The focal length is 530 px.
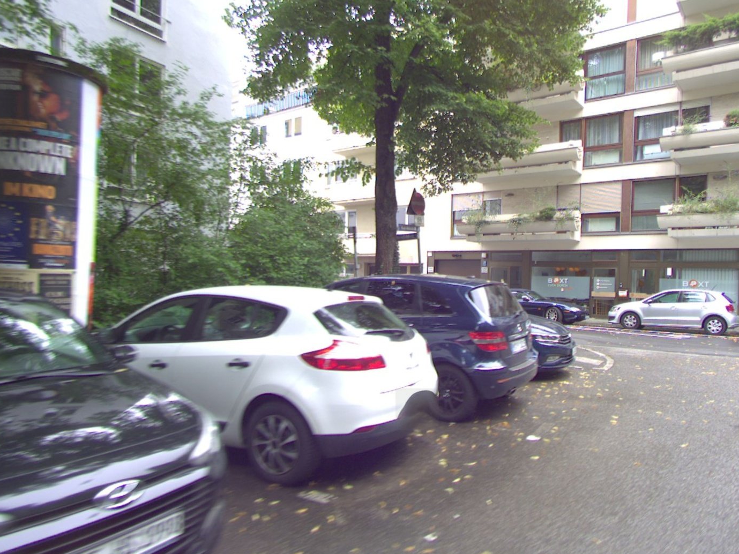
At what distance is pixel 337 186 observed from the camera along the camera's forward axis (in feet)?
98.3

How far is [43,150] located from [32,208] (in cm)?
72

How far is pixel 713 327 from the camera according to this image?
1639 centimetres

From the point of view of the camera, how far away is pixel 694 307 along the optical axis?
1681 centimetres

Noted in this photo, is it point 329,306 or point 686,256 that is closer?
point 329,306

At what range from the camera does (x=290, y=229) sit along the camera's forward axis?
1168 cm

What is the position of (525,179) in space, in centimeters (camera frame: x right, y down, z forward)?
(715, -427, 2411)

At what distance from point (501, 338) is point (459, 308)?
0.56 meters

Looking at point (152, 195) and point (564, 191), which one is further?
point (564, 191)

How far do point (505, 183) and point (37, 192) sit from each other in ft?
69.0

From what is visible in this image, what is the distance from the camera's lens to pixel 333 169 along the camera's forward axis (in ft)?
49.7

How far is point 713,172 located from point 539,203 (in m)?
6.69

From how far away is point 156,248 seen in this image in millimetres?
12042

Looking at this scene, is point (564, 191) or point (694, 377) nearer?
point (694, 377)

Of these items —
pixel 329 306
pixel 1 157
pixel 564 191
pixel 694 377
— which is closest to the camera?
pixel 329 306

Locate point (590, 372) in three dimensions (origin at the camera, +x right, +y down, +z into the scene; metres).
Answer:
(3.64, 1.50, 8.65)

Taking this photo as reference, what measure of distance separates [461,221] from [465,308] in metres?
21.0

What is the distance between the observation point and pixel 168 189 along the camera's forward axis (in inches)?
388

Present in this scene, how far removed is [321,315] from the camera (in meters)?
4.15

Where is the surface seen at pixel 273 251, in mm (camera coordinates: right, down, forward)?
(-1837, -481, 10238)

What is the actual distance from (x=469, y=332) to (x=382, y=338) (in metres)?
1.85

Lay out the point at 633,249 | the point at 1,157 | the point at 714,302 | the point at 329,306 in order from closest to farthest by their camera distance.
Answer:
the point at 329,306
the point at 1,157
the point at 714,302
the point at 633,249

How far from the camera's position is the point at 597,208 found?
874 inches
